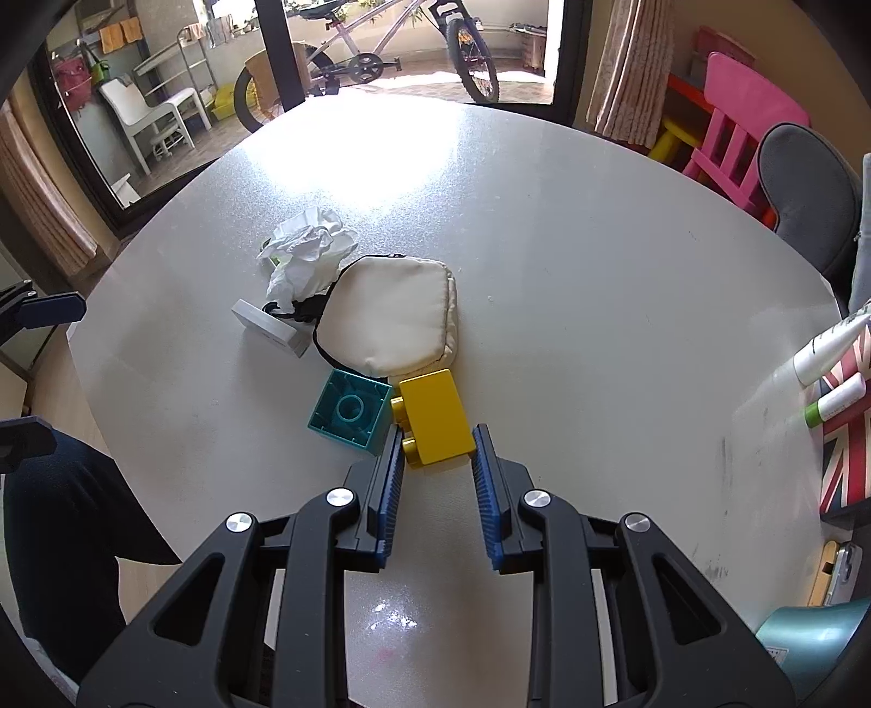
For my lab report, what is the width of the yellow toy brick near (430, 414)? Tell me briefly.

The width of the yellow toy brick near (430, 414) is 2.3 cm.

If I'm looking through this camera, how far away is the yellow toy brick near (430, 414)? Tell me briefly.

The depth of the yellow toy brick near (430, 414) is 11.3 cm.

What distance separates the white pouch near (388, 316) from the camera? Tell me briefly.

The depth of the white pouch near (388, 316) is 17.6 cm.

